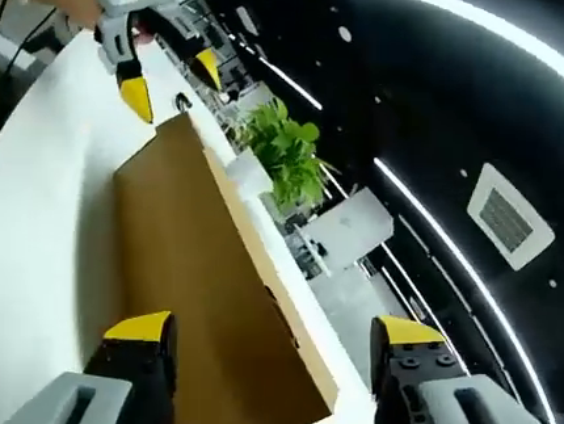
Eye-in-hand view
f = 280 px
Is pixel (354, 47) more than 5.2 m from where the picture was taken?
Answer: Nope.
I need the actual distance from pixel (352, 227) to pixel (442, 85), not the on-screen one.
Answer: They're about 3.7 m apart.
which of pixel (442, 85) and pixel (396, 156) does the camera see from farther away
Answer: Looks like pixel (396, 156).
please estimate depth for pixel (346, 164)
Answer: Its depth is about 5.1 m.
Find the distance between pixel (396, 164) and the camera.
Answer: Pixel (396, 164) sits about 3.9 m away.
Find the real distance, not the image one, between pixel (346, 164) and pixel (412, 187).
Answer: My estimate is 1.6 m.
